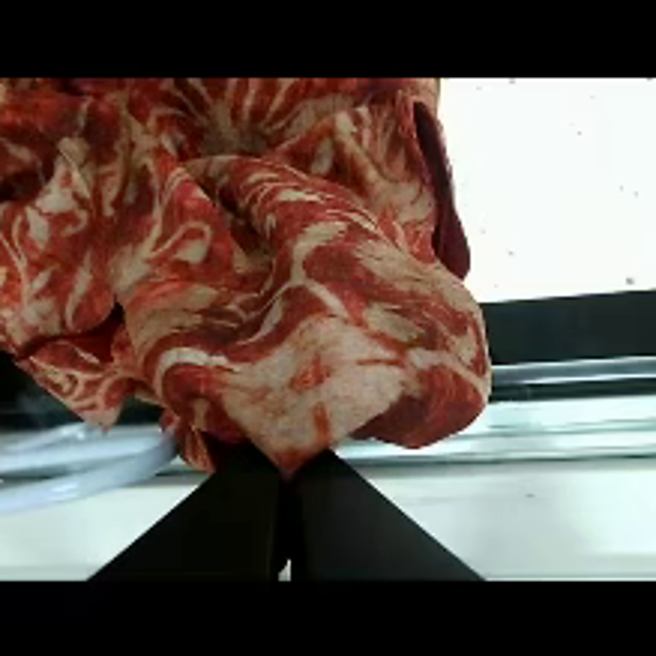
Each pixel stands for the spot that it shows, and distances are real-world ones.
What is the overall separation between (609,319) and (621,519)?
131mm

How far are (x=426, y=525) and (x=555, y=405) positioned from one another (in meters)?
0.114

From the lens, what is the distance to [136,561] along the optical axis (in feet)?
0.466

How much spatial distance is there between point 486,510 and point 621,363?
0.124 metres

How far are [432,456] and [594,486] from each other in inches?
3.98

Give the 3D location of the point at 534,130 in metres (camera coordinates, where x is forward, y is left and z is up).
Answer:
(0.397, -0.114, 0.109)

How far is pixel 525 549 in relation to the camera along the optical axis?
1.490ft

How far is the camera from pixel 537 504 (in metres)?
0.447

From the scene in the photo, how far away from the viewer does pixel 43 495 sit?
1.570 ft

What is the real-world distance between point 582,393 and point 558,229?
0.102 meters

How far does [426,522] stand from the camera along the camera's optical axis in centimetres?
45.7

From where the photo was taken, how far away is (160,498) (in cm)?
47.5

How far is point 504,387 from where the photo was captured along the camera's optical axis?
0.432 meters

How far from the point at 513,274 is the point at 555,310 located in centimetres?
3.3

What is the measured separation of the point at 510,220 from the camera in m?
0.407

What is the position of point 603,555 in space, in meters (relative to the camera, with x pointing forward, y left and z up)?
(0.449, -0.177, -0.147)

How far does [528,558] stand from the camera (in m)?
0.455

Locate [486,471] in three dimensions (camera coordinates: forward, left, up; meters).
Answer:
(0.445, -0.102, -0.093)
